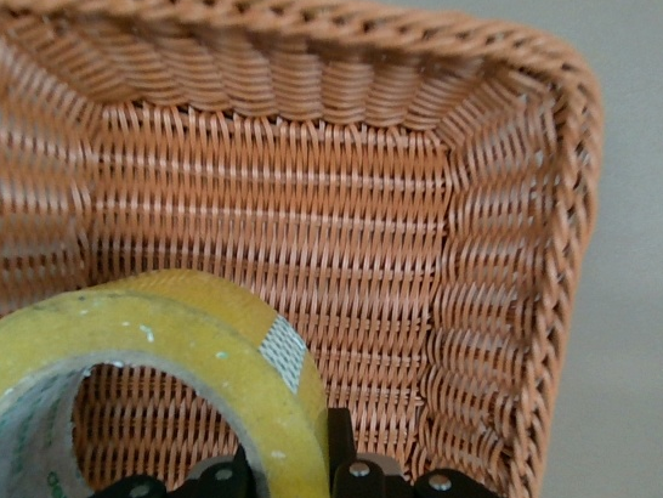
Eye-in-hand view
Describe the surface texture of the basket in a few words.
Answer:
Woven, wicker-like strands
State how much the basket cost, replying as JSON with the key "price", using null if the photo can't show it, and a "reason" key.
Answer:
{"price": null, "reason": "The photo doesn't show what the basket cost."}
I want to know how far the tape at pixel (173, 349) is from the camera.
Answer:
~11.1cm.
Given the point at (199, 225) and the point at (548, 208), return the one closer to the camera.
Answer:
The point at (548, 208).
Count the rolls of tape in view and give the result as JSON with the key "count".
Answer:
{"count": 1}
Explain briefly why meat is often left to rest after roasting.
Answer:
Resting helps the meat hold on to its juices, so it stays moist when sliced.
The basket at pixel (341, 214) or the point at (523, 60): which one is farther away from the camera?
Answer:
The basket at pixel (341, 214).
